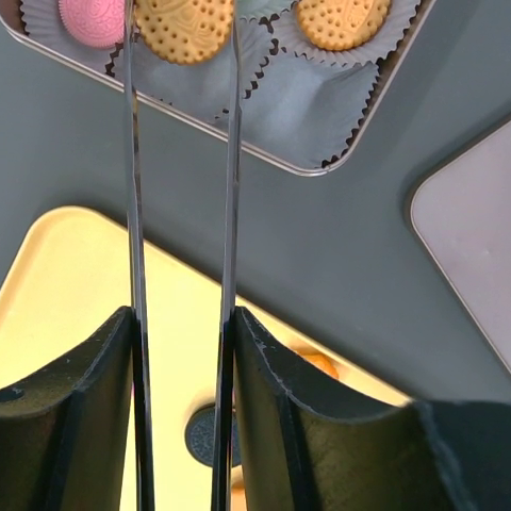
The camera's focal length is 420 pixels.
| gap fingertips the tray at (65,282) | 0.150 m |
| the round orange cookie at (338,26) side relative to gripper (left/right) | right |
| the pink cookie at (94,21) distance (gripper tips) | 0.171 m |
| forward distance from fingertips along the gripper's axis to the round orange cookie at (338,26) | 0.153 m |
